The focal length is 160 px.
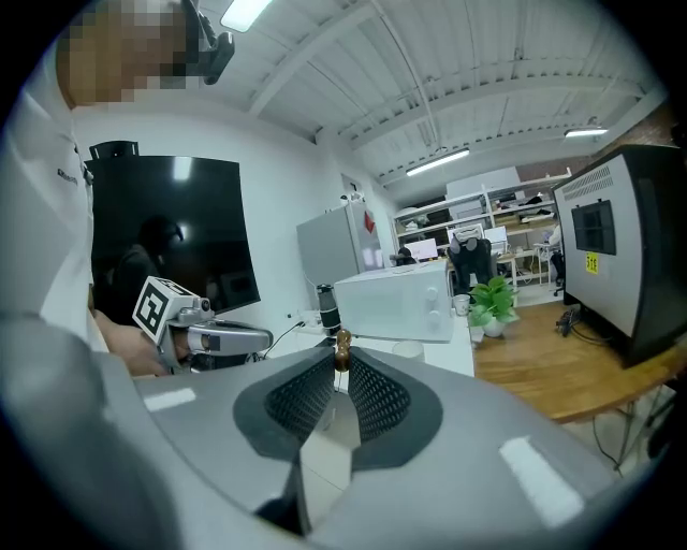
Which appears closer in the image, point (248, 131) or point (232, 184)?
point (232, 184)

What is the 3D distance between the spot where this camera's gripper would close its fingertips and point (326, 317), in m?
0.673

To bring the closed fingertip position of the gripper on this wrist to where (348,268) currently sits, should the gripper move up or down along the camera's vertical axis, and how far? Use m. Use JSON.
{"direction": "up", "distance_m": 0.078}

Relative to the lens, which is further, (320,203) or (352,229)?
(320,203)

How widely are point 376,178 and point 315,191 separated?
2485mm

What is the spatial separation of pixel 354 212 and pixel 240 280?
0.848 m

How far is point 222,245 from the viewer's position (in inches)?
23.22

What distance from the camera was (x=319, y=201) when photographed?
5.543ft

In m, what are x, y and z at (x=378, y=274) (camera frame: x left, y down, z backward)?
(-0.145, 0.013, -0.680)

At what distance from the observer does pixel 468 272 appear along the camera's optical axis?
163.5 cm

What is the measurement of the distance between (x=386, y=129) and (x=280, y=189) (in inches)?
70.90

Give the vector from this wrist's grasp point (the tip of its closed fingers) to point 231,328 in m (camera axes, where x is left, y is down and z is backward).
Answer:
(0.146, 0.024, -0.082)

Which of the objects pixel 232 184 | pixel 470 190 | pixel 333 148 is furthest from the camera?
pixel 470 190

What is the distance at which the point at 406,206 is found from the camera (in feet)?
15.150

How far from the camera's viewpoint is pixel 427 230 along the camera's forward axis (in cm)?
321.0

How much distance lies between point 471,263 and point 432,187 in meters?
2.895

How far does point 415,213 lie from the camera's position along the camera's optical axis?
11.157 ft

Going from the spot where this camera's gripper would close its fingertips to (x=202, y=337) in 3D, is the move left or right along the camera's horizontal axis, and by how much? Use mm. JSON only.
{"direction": "left", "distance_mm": 168}

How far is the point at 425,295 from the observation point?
486 millimetres

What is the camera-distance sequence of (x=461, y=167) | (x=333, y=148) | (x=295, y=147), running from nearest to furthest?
1. (x=295, y=147)
2. (x=333, y=148)
3. (x=461, y=167)

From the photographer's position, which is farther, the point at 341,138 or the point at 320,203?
the point at 341,138

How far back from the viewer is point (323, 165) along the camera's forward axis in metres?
1.835

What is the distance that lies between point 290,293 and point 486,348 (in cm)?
125.7

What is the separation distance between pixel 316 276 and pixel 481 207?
12.480 ft

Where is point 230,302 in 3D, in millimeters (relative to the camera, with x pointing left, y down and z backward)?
(473, 128, -588)

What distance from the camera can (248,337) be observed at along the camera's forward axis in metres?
0.181

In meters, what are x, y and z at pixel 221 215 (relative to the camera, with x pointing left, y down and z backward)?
(0.536, -0.245, -0.591)
